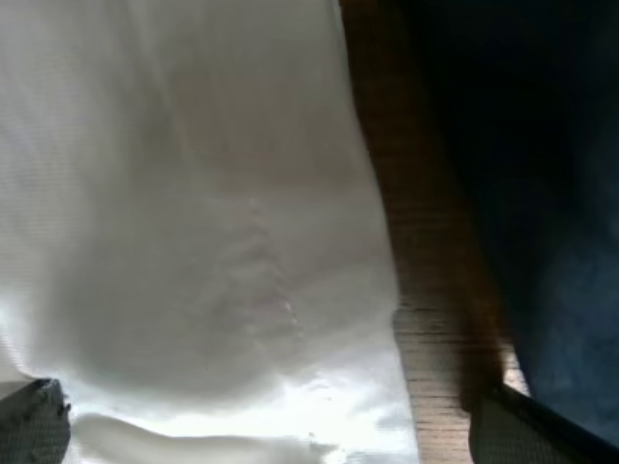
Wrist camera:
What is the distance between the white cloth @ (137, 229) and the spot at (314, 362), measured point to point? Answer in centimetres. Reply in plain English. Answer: The spot at (314, 362) lies at a distance from the white cloth @ (137, 229) of about 4.3 centimetres.
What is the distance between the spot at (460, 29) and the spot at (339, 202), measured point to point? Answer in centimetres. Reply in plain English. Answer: The spot at (339, 202) lies at a distance from the spot at (460, 29) of about 3.1 centimetres.
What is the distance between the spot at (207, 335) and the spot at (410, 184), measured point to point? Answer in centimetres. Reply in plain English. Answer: The spot at (410, 184) lies at a distance from the spot at (207, 335) of about 5.0 centimetres.
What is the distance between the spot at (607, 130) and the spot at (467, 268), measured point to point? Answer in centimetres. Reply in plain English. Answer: The spot at (467, 268) lies at a distance from the spot at (607, 130) of about 3.0 centimetres.
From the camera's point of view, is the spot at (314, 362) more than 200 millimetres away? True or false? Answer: False
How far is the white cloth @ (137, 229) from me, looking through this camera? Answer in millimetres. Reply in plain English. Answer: The estimated depth of the white cloth @ (137, 229) from the camera is 86 millimetres.
